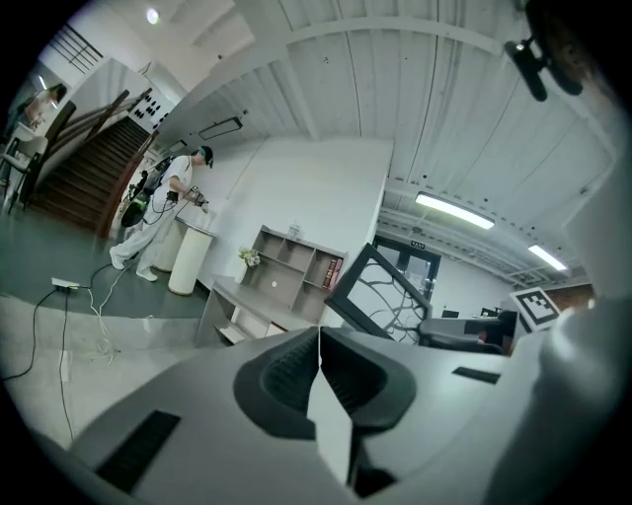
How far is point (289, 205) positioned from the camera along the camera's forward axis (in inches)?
60.42

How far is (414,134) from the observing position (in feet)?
4.03

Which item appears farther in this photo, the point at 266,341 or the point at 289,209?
the point at 289,209

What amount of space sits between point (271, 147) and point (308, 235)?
1.70 meters

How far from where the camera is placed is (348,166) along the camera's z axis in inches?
58.25

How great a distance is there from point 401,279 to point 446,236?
3.25 m

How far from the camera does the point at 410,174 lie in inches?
70.34

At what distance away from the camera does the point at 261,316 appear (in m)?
0.86

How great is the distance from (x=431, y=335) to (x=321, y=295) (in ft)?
3.59

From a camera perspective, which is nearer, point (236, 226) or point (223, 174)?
point (236, 226)

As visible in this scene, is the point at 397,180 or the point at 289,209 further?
the point at 397,180

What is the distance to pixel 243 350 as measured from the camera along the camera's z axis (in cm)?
6.7

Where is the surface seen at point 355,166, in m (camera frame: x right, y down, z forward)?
(0.438, -0.943, 1.454)

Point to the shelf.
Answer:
(295, 265)

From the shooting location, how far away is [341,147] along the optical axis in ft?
5.21

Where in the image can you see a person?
(163, 213)

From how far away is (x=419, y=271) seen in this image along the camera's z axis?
3185mm

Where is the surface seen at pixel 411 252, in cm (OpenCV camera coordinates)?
(237.2, -2.5, 333.2)

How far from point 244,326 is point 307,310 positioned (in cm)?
69.2
